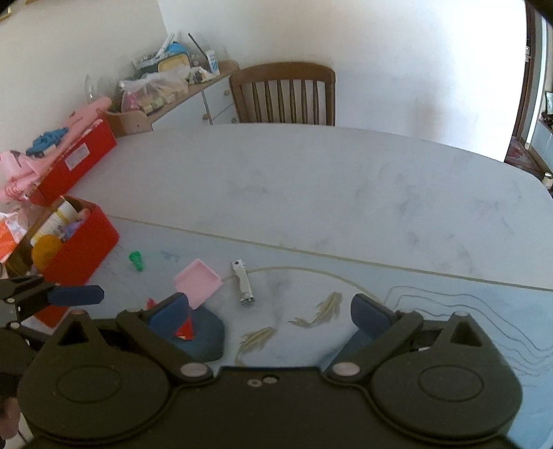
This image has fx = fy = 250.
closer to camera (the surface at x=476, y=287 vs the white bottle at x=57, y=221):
The surface at x=476, y=287.
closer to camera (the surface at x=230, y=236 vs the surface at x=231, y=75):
The surface at x=230, y=236.
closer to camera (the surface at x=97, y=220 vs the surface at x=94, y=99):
The surface at x=97, y=220.
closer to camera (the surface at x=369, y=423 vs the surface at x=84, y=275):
The surface at x=369, y=423.
